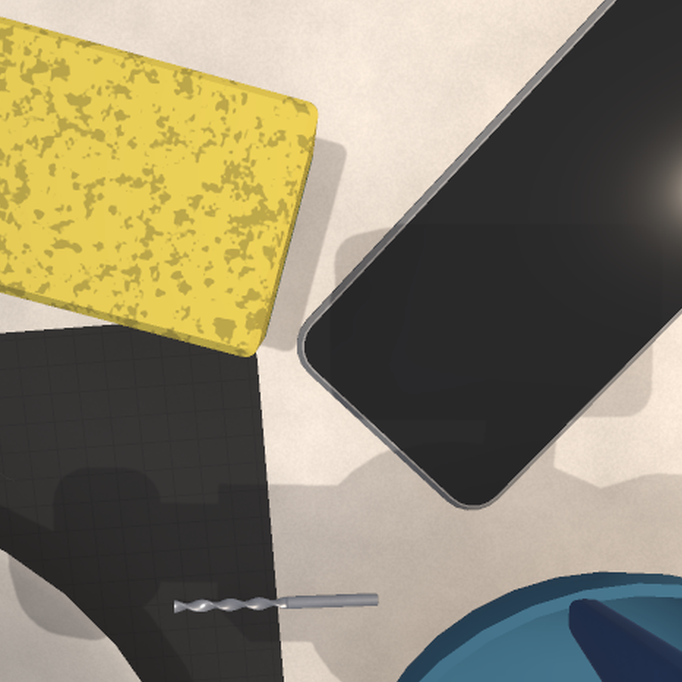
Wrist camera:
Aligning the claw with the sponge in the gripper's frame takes 3.5 centimeters to the left and 7.6 centimeters up.
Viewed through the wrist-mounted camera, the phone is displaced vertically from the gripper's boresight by 6.4 centimeters up.
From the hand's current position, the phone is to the right.
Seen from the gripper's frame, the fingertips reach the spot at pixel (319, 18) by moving 1.4 centimeters to the right, 12.6 centimeters up and 7.5 centimeters forward.
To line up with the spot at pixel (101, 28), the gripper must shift left.
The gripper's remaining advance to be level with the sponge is 3.5 centimeters.
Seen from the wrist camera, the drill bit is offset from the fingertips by 0.4 centimeters to the right.
